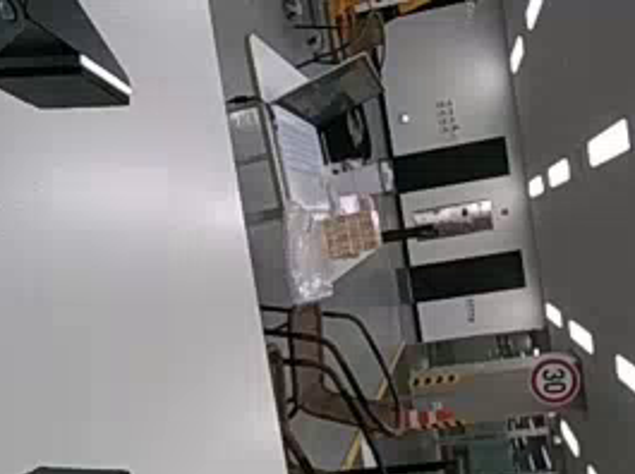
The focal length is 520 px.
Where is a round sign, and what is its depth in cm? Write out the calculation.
Position in the image: (557, 374)
Edge pixels: (555, 355), (555, 405)
Size in the image = 405 - 355 = 50 px
Physical size ≈ 46.6 cm
Depth = focal length × physical size / size in the image = 520 × 46.6 / 50 = 484.6 cm
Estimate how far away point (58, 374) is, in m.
0.332
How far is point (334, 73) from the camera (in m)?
1.130
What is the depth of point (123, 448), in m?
0.375
